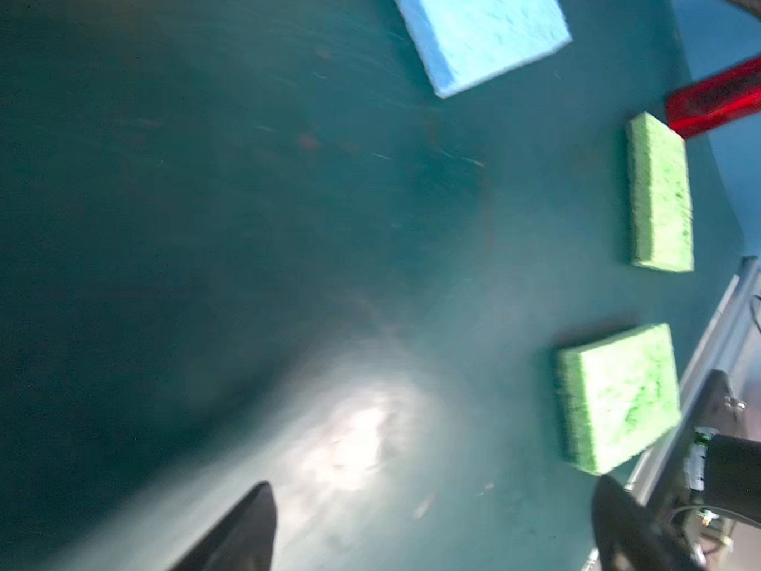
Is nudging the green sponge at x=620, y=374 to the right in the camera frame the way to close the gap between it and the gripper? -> no
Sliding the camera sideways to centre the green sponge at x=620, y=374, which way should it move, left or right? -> right
